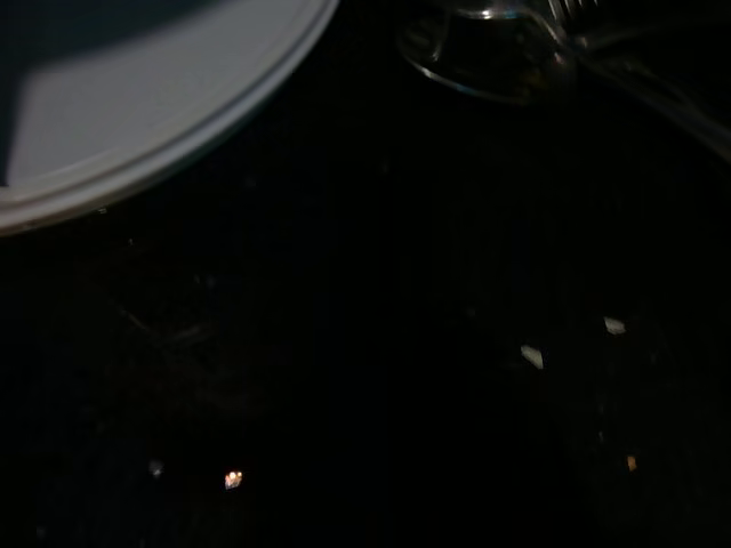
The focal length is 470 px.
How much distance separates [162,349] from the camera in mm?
89

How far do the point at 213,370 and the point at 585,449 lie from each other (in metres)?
0.071

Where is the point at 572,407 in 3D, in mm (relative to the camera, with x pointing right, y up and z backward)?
(40, -26, -91)

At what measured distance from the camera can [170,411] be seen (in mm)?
82

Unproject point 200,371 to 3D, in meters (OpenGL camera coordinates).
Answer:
(-0.030, -0.018, -0.085)

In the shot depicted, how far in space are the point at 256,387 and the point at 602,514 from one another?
0.068m

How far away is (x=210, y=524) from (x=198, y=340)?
31 mm

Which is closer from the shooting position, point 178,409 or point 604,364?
point 178,409

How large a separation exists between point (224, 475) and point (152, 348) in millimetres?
30

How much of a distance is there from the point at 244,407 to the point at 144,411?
0.022m

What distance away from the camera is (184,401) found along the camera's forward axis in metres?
0.082

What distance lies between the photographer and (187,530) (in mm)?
75

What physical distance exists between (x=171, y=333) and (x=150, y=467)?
24 mm

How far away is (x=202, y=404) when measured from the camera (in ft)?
0.270

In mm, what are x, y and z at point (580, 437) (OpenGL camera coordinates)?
(41, -31, -88)

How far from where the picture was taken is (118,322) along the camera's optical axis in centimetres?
10.5

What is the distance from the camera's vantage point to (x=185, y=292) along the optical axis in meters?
0.097

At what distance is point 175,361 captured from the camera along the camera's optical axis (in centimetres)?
8.5

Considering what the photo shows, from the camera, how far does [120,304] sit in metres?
0.107
